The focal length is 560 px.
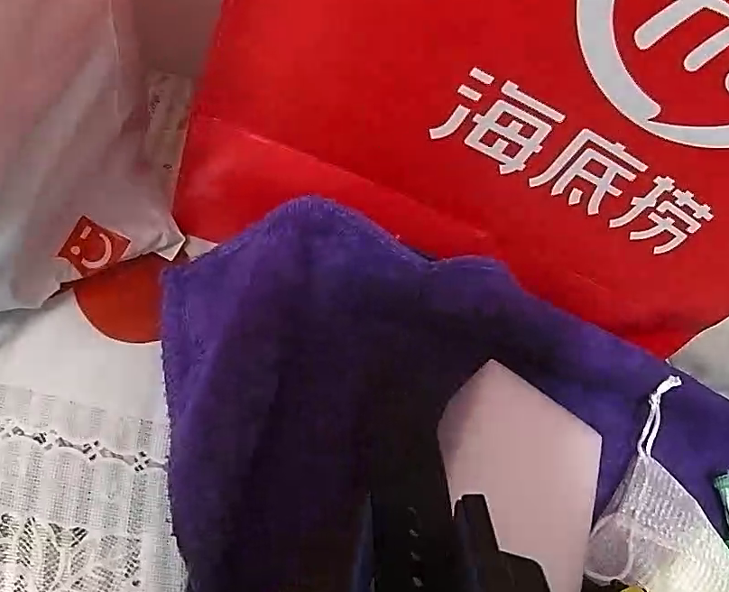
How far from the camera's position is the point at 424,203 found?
0.172 metres

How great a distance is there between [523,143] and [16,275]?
0.480 feet

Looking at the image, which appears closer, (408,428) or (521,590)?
(521,590)

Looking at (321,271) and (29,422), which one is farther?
(321,271)

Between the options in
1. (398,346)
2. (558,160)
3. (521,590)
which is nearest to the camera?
(521,590)

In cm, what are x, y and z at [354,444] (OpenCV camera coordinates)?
(-0.3, 4.1, 15.0)

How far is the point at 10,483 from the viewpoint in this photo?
0.123m

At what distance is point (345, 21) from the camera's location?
0.127 meters

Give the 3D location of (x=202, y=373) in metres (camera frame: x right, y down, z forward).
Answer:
(-0.041, 0.019, 0.136)

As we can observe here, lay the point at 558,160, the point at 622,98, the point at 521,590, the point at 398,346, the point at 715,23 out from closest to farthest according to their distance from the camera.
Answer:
the point at 521,590, the point at 715,23, the point at 622,98, the point at 558,160, the point at 398,346

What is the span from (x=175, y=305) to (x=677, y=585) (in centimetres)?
19.7

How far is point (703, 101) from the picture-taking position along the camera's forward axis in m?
0.126

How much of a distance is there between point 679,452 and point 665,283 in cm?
9.8

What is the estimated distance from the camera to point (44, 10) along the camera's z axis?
9.8cm

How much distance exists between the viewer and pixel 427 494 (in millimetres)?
116

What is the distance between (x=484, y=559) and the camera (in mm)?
90

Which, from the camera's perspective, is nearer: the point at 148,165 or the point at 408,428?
the point at 408,428

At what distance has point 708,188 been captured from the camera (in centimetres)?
14.9

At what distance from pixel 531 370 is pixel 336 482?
9.8cm

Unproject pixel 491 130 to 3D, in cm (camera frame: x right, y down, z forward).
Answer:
(3.4, -4.7, 14.7)

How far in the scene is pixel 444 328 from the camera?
183mm

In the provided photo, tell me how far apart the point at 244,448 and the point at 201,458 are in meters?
0.011

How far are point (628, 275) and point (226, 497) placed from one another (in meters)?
0.153
